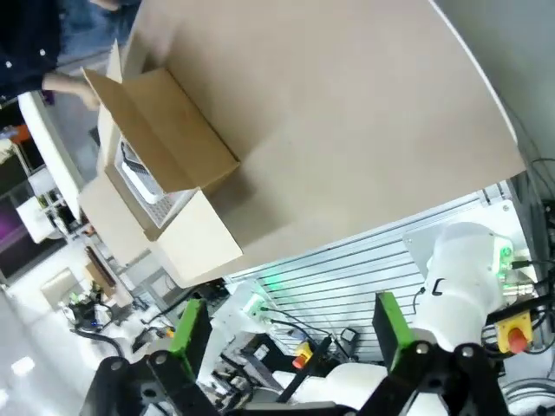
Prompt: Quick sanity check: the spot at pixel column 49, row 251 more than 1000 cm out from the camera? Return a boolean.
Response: false

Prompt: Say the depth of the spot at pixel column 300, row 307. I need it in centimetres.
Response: 96.3

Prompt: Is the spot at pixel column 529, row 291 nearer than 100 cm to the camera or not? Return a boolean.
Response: true

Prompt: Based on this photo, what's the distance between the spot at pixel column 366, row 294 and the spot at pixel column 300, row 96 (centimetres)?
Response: 53.2

